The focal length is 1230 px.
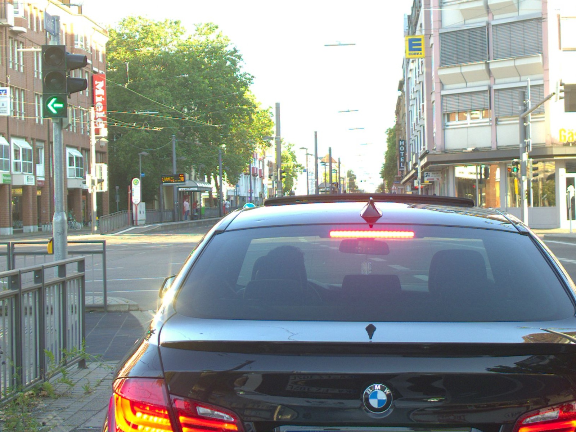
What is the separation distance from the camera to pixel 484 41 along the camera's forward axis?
6448 cm

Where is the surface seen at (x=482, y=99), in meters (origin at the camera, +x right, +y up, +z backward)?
(9.37, 5.57, -59.23)

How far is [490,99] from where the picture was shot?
58832 millimetres

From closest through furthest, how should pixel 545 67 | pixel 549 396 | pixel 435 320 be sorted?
pixel 549 396 → pixel 435 320 → pixel 545 67

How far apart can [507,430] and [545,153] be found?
54066mm

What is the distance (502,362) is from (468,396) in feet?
0.58

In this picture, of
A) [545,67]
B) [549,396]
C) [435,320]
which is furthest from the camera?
[545,67]

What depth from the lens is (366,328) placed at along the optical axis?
12.5 ft

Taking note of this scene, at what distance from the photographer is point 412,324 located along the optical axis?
3.96 m

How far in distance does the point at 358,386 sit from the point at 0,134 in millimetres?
75723

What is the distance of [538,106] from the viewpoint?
53455 mm

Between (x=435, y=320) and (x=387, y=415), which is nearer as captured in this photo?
(x=387, y=415)

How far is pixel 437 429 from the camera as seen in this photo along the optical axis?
10.8 feet

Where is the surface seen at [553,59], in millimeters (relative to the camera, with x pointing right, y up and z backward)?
(12043, 7062, -55889)

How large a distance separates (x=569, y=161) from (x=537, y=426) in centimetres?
5459

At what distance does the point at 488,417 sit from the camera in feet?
10.9

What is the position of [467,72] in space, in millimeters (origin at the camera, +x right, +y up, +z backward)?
(8698, 6903, -59594)

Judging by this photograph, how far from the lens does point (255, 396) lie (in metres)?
3.45

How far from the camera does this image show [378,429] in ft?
10.7

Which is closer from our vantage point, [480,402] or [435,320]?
[480,402]

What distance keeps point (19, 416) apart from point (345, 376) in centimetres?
492

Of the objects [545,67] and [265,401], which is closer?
[265,401]

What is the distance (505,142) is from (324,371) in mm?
56049
